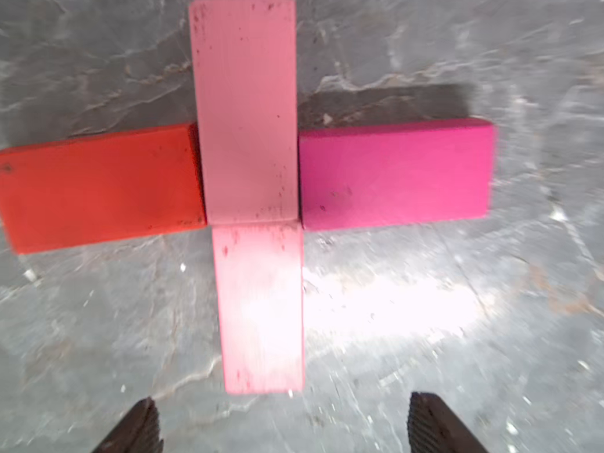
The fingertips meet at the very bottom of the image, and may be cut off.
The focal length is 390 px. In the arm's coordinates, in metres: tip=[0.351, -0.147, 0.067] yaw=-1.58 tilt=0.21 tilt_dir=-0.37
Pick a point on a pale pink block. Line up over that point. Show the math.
Pale pink block: pixel (259, 305)
Going straight down, the gripper lands at: (278, 330)
Gap right in the image ≈ -0.006 m
Gap up in the image ≈ 0.009 m
Image right, in the arm's axes = (cos(yaw), sin(yaw)) = (cos(-1.58), sin(-1.58)) = (-0.009, -1.000)
Image up, in the arm's axes = (-sin(yaw), cos(yaw)) = (1.000, -0.009)
Move = gap right · image right + gap up · image up = -0.006 · (-0.009, -1.000) + 0.009 · (1.000, -0.009) = (0.009, 0.006) m
New position = tip + move = (0.351, -0.147) + (0.009, 0.006) = (0.360, -0.141) m
Length of the move = √(0.009² + 0.006²) = 0.011 m
Lined up to begin with (within 0.02 m)? 0.011 < 0.02, so yes
